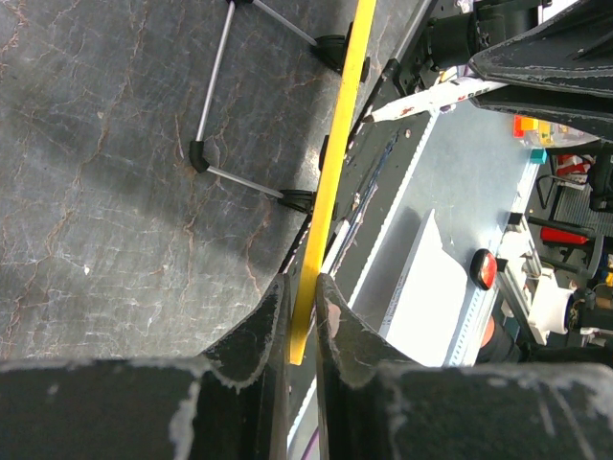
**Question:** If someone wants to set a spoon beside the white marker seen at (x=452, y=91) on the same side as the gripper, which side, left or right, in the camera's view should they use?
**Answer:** Left.

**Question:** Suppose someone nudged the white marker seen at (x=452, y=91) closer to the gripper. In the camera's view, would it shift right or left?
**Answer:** Left.

